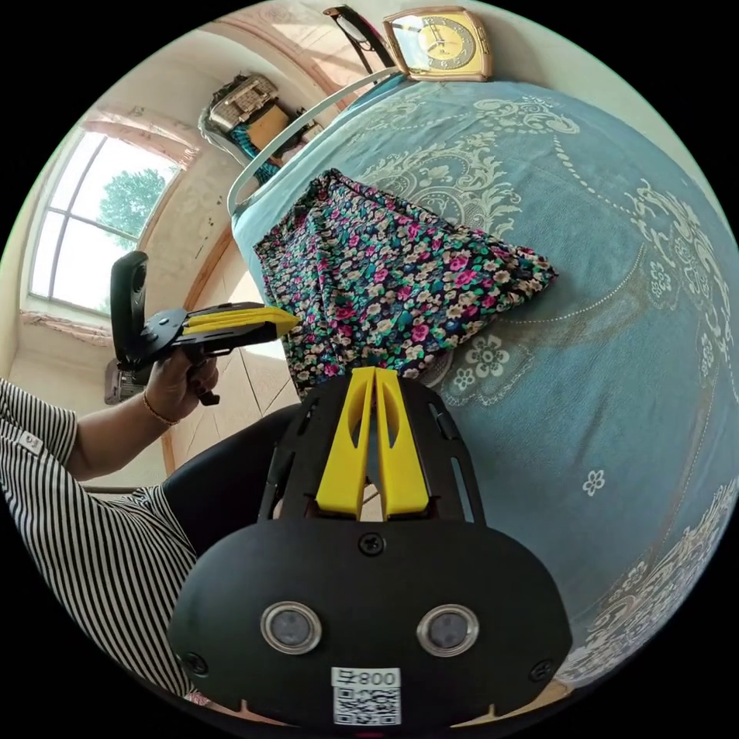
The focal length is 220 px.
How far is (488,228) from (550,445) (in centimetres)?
21.2

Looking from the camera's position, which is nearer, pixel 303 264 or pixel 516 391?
pixel 516 391

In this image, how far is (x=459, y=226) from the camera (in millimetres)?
195

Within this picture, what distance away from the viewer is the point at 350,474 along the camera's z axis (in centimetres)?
6.6

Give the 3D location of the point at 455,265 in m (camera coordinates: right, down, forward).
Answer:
(0.072, -0.088, 0.163)

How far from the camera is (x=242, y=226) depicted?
478 millimetres

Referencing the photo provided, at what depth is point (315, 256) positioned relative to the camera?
263 millimetres

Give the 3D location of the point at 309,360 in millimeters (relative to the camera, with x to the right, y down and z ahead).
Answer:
(-65, -10, 231)

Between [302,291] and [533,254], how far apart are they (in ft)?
0.839

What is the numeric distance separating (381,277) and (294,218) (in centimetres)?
22.4

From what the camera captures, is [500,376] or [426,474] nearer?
[426,474]

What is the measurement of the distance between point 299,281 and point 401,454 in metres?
0.267

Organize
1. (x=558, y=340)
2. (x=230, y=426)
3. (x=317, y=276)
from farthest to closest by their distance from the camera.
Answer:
(x=230, y=426) > (x=317, y=276) > (x=558, y=340)

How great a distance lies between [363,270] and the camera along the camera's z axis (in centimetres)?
22.1

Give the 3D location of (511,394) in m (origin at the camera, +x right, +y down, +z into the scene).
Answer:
(0.105, 0.017, 0.140)

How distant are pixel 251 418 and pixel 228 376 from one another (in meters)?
0.469

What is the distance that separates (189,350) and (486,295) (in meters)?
0.259

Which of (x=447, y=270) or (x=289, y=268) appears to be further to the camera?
(x=289, y=268)

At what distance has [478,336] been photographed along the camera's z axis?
6.47 inches

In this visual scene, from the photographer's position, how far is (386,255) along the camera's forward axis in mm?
206

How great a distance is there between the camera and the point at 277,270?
0.985 ft

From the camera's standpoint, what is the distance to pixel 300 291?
0.866ft

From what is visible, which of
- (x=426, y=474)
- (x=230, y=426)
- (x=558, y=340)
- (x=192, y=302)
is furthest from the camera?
(x=192, y=302)
